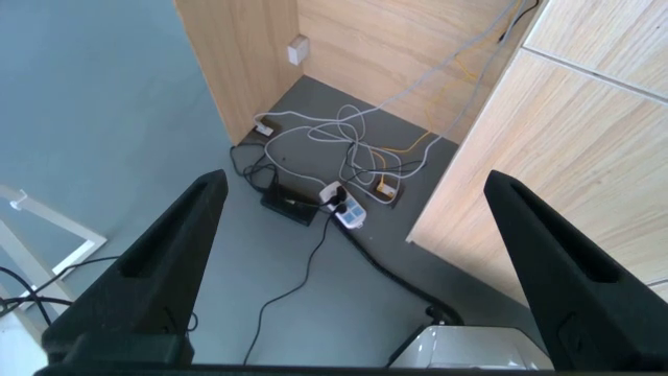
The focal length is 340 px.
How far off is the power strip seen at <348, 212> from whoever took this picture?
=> 108.5 cm.
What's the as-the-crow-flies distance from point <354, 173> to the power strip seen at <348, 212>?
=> 14.3 cm.
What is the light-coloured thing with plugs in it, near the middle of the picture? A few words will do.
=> A power strip
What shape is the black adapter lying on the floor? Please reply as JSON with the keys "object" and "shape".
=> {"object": "black adapter", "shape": "rectangular box"}
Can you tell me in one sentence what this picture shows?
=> A view between two black gripper fingers of a grey floor with tangled cables, a power strip and a black adapter lying near light wood-grain panels.
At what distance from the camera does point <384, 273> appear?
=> 101.3 cm.
